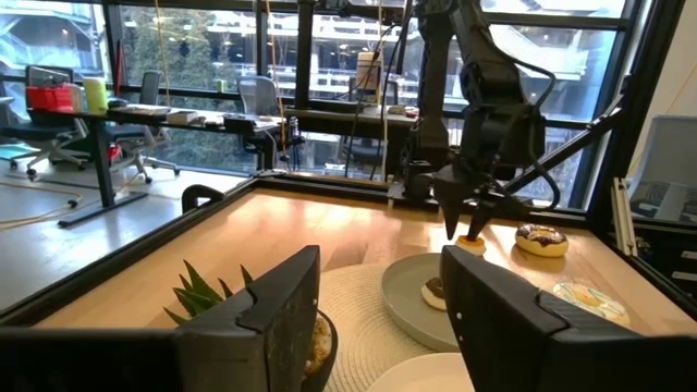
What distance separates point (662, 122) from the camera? 2095mm
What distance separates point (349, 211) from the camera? 716mm
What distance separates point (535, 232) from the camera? 603mm
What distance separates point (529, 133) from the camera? 438mm
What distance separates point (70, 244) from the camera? 2383mm
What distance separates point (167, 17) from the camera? 3283mm
